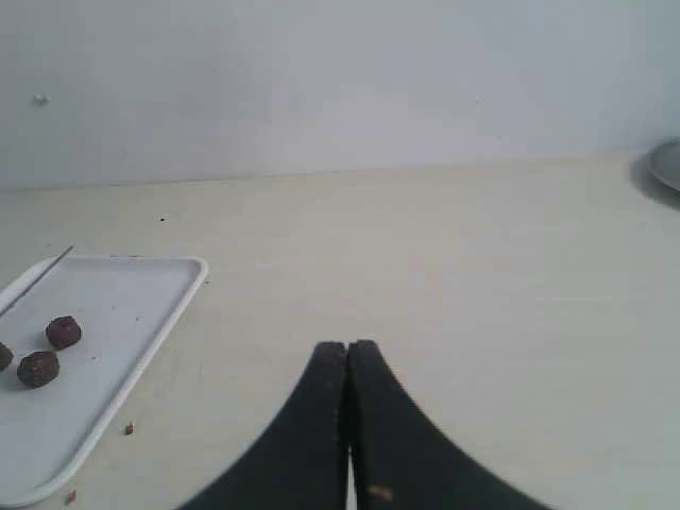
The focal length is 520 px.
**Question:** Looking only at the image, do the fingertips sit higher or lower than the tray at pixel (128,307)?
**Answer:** lower

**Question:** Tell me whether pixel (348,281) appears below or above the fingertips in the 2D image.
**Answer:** above

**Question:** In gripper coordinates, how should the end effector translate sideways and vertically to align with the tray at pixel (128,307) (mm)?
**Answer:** 184 to the left / 150 down

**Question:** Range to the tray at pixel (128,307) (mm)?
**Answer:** 467

